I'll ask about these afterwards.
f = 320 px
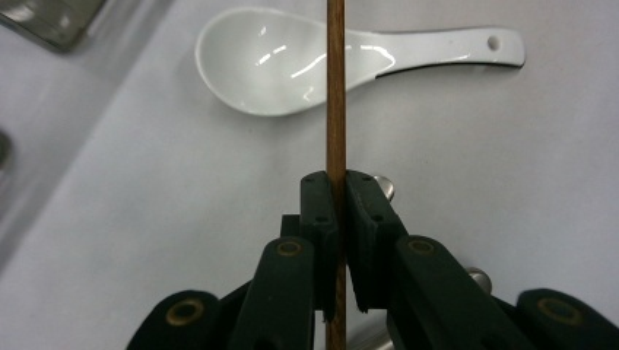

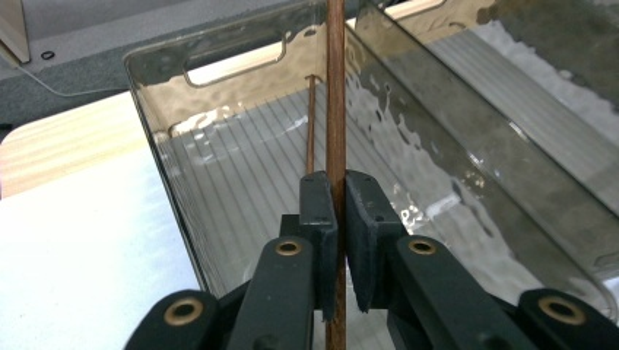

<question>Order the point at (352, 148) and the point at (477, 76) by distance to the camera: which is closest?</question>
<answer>point at (352, 148)</answer>
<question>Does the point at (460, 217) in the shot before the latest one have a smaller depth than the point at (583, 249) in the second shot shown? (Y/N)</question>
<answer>Y.</answer>
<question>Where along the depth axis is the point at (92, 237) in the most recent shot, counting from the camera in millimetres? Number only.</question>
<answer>222</answer>
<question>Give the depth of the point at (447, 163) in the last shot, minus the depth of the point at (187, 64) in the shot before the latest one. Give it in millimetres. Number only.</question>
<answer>83</answer>
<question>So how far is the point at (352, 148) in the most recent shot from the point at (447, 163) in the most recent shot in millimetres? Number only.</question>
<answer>75</answer>
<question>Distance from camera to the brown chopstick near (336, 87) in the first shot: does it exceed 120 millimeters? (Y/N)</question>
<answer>N.</answer>
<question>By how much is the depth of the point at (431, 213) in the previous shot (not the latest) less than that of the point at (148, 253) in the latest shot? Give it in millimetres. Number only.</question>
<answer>82</answer>
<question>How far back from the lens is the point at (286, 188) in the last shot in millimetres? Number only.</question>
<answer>240</answer>
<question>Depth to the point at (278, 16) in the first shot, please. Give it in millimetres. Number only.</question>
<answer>123</answer>
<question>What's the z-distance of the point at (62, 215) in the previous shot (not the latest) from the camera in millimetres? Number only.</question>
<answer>129</answer>
